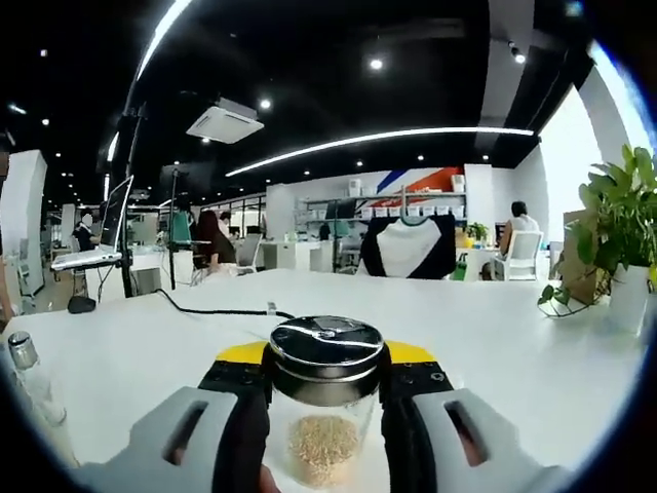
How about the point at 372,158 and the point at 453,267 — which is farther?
the point at 372,158

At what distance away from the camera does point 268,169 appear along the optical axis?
5267mm

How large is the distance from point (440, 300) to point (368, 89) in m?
3.026

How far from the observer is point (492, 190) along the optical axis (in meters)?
3.527

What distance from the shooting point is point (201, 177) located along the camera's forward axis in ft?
5.265

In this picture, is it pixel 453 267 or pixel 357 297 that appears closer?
pixel 357 297

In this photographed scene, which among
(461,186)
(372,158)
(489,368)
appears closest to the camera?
(489,368)

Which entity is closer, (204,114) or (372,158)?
(204,114)

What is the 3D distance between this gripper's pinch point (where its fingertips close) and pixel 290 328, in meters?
0.041

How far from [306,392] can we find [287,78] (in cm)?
311.3

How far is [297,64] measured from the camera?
1.900 metres

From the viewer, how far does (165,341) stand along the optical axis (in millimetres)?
258

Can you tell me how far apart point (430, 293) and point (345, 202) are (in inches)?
127.37

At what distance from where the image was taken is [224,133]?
9.075 feet

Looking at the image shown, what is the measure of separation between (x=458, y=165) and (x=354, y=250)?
3104 mm

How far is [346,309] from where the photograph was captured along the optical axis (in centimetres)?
46.6

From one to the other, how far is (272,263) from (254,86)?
2741 millimetres

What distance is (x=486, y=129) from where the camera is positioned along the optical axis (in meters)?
2.286

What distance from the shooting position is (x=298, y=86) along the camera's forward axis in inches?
93.29

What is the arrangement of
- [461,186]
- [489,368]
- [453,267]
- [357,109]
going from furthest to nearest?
[461,186] > [357,109] > [453,267] > [489,368]

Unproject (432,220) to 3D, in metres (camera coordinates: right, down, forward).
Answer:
(0.451, -0.109, 0.835)

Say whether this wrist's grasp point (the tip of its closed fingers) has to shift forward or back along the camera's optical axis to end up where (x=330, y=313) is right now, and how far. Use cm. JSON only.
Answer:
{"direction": "forward", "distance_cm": 31.7}

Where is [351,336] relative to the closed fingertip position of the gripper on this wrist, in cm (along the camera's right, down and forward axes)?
(0.1, -1.2, -3.0)

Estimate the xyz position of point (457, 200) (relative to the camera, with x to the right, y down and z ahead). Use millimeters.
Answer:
(2793, -964, 3939)

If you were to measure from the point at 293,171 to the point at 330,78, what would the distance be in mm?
3370

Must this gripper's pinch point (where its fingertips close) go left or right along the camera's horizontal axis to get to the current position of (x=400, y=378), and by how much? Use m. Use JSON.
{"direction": "right", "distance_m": 0.017}

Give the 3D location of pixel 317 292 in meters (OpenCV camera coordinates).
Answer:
(-0.024, 0.134, 0.621)
